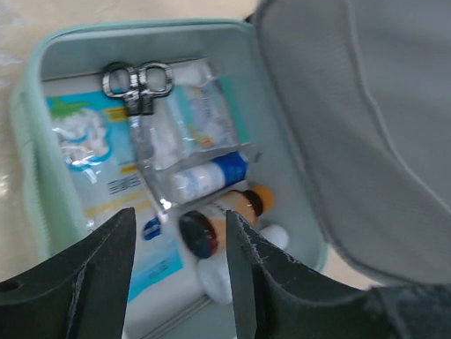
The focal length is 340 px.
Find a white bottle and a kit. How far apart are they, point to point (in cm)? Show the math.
White bottle: pixel (195, 183), depth: about 32.2 cm
Kit: pixel (184, 122), depth: about 32.3 cm
Gap in the image plane: about 5.8 cm
Depth gap = 32.3 - 32.2 = 0.1 cm
Total distance = sqrt(gap in the image plane^2 + depth gap^2) = sqrt(5.8^2 + 0.1^2) = 5.8 cm
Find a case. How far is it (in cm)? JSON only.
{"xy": [350, 73], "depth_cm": 24.1}
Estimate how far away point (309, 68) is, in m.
0.270
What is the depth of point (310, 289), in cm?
6.8
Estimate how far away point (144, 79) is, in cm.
30.3
